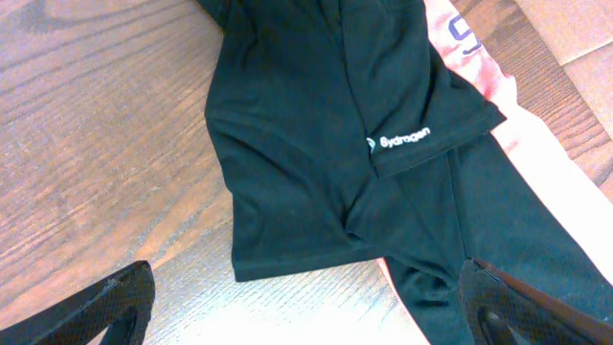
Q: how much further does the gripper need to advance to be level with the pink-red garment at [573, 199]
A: 22.1 centimeters
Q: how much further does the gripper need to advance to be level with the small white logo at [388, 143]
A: 21.5 centimeters
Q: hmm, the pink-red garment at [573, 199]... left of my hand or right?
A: right
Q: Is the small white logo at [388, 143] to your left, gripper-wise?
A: no
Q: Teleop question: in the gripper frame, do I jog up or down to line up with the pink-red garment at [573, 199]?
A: down
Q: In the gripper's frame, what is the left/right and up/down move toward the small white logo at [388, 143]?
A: 8.1 centimeters right / 2.9 centimeters down
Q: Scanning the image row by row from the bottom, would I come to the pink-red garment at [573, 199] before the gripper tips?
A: no
